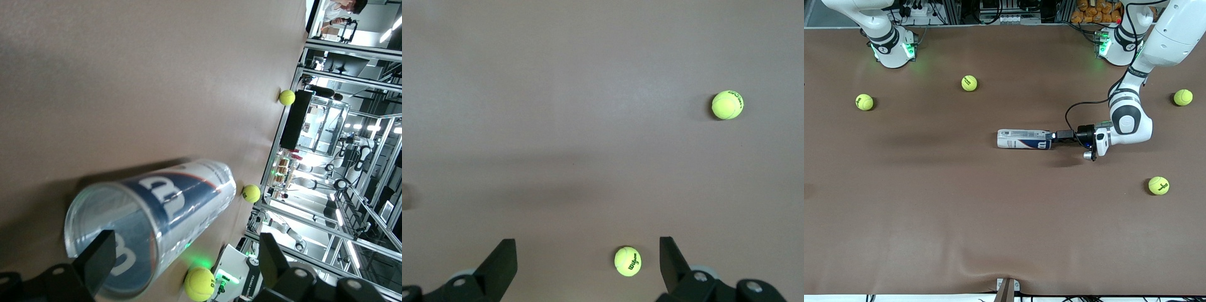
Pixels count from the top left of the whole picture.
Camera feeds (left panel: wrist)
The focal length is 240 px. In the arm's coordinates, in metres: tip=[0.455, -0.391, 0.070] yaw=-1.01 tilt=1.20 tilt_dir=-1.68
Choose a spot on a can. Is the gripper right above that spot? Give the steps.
Can: at (151, 220)
Where the gripper would land: (148, 227)
Error right in the image ≈ -0.005 m
Error up in the image ≈ 0.021 m
Image right, in the arm's axes = (cos(yaw), sin(yaw)) = (cos(-1.01), sin(-1.01)) = (0.532, -0.847)
Image up, in the arm's axes = (-sin(yaw), cos(yaw)) = (0.847, 0.532)
Move = error right × image right + error up × image up = -0.005 × (0.532, -0.847) + 0.021 × (0.847, 0.532) = (0.015, 0.015) m
Target = tip + move = (0.455, -0.391) + (0.015, 0.015) = (0.470, -0.376) m
Distance to move = √(0.015² + 0.015²) = 0.021 m
Lined up (within 0.02 m)? 0.021 ≥ 0.02, so no
